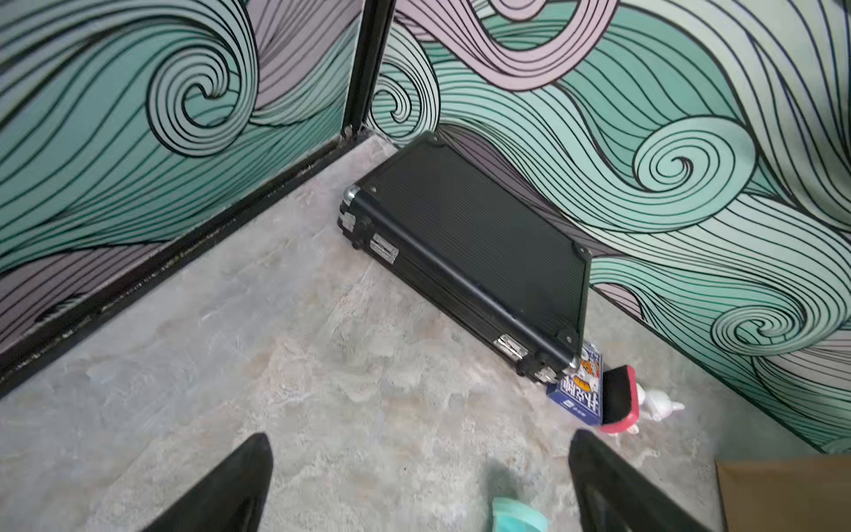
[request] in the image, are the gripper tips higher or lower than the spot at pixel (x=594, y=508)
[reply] higher
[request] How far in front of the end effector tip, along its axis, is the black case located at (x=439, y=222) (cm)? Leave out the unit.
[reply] 25.8
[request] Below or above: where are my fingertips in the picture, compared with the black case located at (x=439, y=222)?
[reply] below
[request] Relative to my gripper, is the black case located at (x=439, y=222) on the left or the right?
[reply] right
